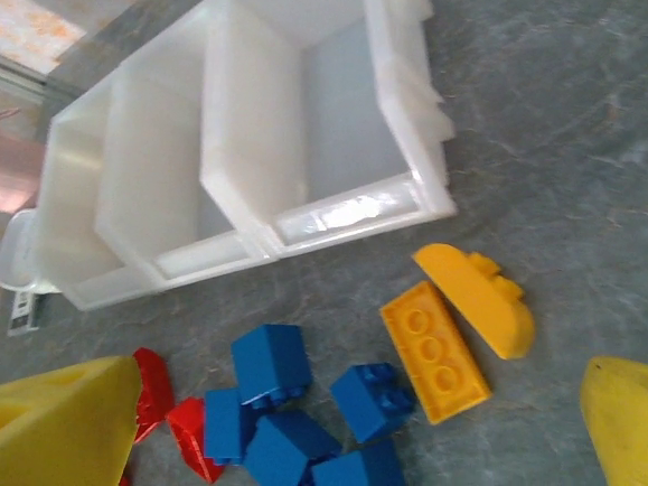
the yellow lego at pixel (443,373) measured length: 6.3 centimetres
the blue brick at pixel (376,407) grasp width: 3.1 centimetres
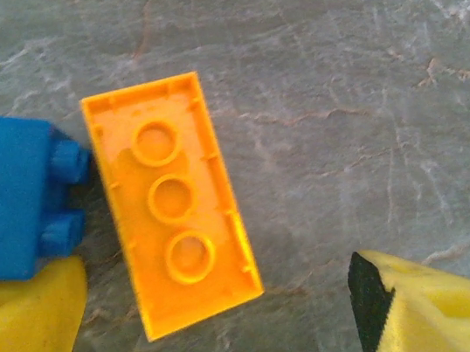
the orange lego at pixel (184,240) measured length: 6.3 centimetres
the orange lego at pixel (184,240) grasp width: 3.1 centimetres
